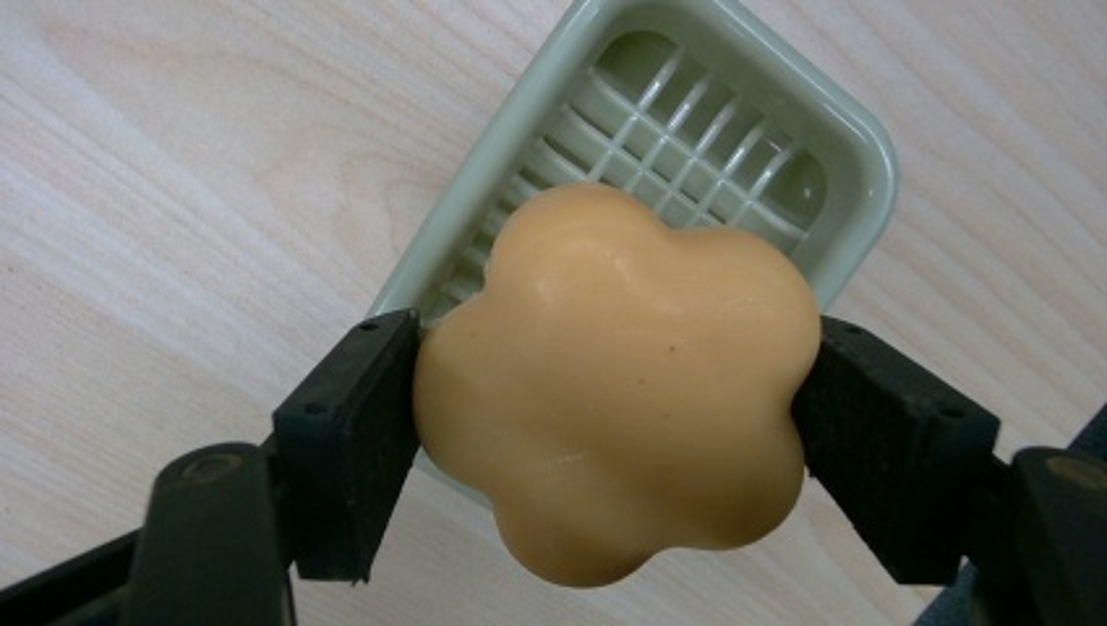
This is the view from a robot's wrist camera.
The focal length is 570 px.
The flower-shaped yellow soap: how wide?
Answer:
54 millimetres
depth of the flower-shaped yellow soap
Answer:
69 millimetres
